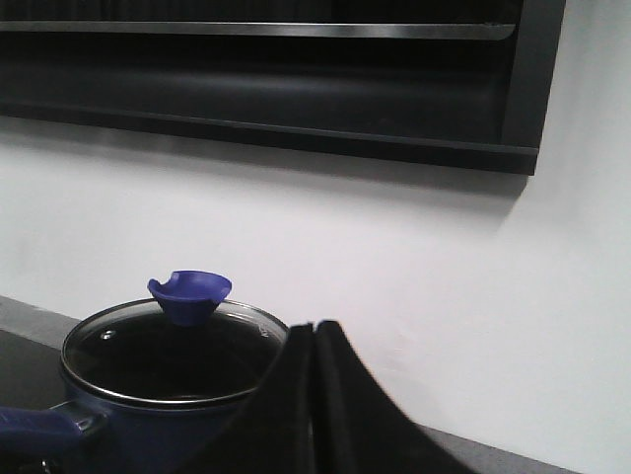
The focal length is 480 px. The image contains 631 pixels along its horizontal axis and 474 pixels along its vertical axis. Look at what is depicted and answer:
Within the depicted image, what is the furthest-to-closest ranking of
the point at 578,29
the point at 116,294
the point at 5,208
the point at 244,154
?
the point at 5,208, the point at 116,294, the point at 244,154, the point at 578,29

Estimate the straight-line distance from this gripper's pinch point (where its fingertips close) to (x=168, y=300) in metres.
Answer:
0.26

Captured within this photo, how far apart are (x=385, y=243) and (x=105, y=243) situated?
1.425ft

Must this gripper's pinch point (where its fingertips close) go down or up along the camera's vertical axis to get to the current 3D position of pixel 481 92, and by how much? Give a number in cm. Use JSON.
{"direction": "up", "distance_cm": 16.8}

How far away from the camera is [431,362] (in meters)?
0.57

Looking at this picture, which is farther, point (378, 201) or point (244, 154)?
point (244, 154)

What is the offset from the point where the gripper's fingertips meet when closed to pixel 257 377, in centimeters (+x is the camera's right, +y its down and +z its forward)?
(-4.3, 7.2, 21.7)

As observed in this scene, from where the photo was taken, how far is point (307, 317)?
62.3cm

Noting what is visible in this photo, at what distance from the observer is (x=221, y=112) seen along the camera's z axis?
59.4 centimetres

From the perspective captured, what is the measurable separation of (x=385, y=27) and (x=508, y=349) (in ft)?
1.20

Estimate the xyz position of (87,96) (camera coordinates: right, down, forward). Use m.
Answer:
(-0.319, -0.179, 0.669)

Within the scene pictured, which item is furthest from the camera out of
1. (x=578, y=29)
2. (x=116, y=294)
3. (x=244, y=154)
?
(x=116, y=294)

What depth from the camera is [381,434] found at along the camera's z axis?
0.226ft

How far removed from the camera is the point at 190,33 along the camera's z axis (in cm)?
56.9

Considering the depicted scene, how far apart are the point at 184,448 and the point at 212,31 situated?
17.44 inches

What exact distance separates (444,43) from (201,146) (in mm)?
339

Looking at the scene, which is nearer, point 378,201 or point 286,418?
point 286,418

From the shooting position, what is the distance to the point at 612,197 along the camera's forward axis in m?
0.48

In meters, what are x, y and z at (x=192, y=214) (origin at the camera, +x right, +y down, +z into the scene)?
(-0.177, -0.017, 0.674)

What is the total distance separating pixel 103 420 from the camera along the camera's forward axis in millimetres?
305

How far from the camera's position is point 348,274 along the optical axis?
596 millimetres

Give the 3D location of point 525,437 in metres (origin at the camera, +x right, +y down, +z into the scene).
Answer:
(0.227, 0.233, 0.538)

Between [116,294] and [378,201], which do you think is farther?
[116,294]

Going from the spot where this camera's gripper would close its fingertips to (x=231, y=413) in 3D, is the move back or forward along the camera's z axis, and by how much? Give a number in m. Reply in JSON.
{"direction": "forward", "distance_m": 0.194}

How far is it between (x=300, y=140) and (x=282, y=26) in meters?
0.12

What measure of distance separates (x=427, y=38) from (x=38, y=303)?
728 mm

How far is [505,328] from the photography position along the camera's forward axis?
1.748 ft
